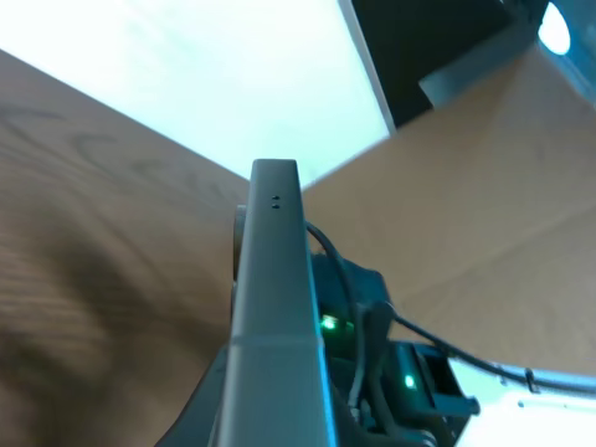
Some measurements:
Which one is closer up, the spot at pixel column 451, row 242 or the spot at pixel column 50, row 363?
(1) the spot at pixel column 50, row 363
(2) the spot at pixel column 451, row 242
(1) the spot at pixel column 50, row 363
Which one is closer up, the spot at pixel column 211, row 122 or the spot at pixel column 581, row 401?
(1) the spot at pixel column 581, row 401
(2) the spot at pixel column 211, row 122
(1) the spot at pixel column 581, row 401
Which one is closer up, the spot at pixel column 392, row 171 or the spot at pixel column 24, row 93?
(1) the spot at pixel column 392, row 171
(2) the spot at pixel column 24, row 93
(2) the spot at pixel column 24, row 93
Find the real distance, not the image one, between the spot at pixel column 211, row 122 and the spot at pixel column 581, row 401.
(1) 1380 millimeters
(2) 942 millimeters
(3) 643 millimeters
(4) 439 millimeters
(3) 643 millimeters
